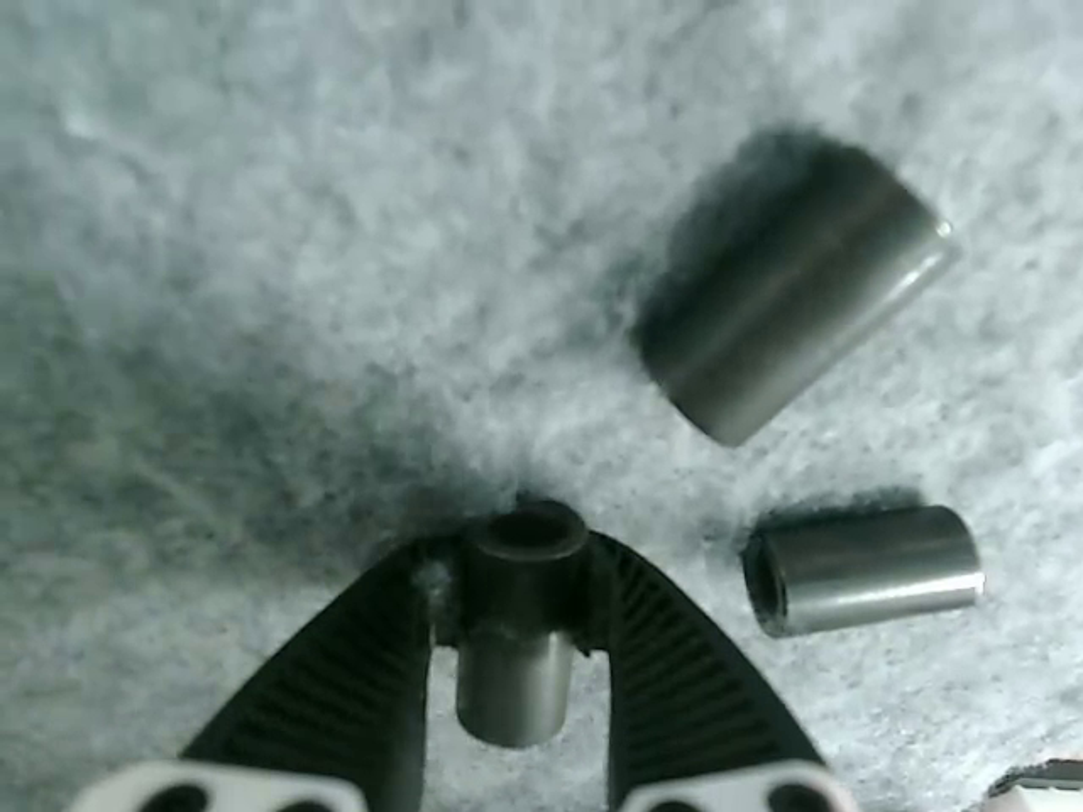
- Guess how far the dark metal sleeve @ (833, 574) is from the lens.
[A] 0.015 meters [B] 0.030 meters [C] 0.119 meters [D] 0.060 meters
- [C]
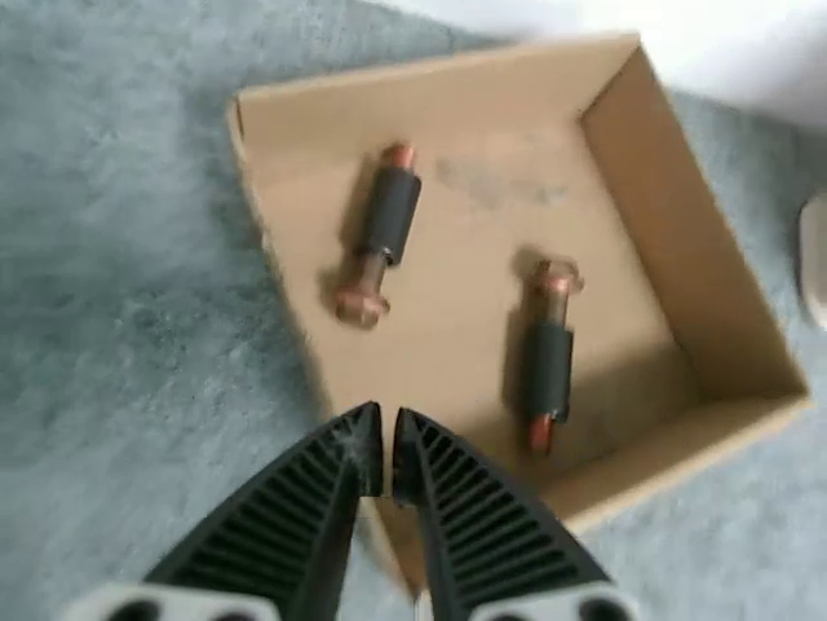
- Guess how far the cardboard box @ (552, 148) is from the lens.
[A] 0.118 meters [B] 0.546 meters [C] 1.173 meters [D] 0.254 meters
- [D]
